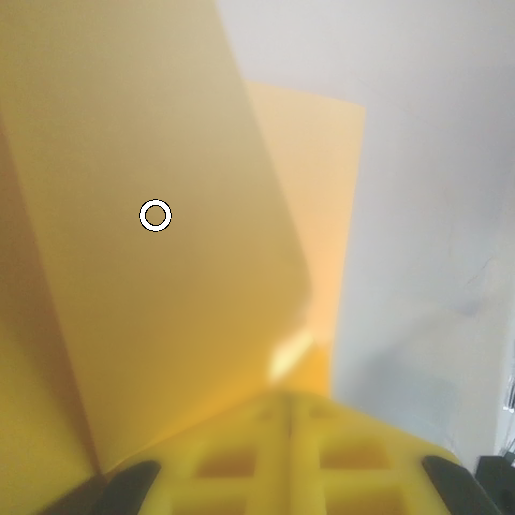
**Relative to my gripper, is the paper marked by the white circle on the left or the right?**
Left

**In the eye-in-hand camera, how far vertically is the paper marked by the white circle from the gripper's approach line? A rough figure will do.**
Up 52 millimetres

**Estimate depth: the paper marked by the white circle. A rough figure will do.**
59 millimetres

